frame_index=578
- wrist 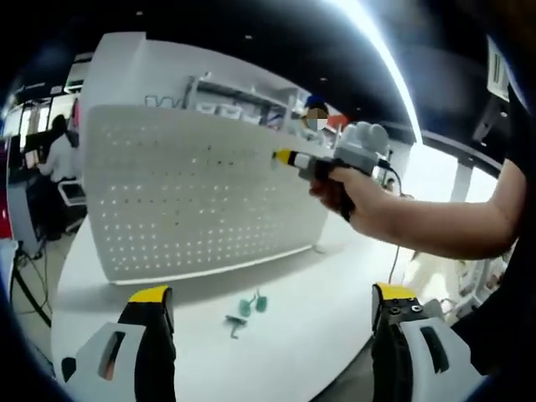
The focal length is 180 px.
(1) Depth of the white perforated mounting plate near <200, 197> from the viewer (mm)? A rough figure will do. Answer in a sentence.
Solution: The camera's distance to the white perforated mounting plate near <200, 197> comes out to 334 millimeters.
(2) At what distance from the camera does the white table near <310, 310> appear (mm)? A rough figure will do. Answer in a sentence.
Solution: The white table near <310, 310> lies at roughly 370 millimeters from the camera.
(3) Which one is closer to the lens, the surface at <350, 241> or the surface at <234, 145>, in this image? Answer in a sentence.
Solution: In this photo, of the surface at <350, 241> and the surface at <234, 145>, the one closer to the camera is the surface at <234, 145>.
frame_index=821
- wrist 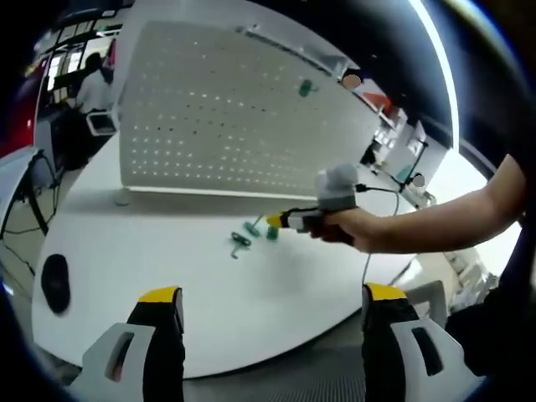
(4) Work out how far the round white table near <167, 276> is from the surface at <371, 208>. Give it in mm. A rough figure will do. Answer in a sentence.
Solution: Going straight from the round white table near <167, 276> to the surface at <371, 208> covers 893 millimeters.
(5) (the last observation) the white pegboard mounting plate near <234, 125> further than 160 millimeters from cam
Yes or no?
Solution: Yes
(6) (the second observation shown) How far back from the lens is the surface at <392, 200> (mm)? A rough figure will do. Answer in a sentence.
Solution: The range from the camera to the surface at <392, 200> is 1180 millimeters.
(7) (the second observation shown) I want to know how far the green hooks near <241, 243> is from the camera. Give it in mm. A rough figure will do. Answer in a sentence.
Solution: Seen from the camera, the green hooks near <241, 243> lie at a depth of 344 millimeters.
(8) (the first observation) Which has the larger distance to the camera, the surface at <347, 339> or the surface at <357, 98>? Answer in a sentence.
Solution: Between the surface at <347, 339> and the surface at <357, 98>, the more distant from the lens is the surface at <357, 98>.
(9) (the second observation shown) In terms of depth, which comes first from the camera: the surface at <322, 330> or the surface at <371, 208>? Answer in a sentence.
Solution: Of the surface at <371, 208> and the surface at <322, 330>, the one nearer the lens is the surface at <322, 330>.
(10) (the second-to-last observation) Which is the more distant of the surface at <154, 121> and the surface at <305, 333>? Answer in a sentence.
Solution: Between the surface at <154, 121> and the surface at <305, 333>, the one lying at greater depth is the surface at <305, 333>.
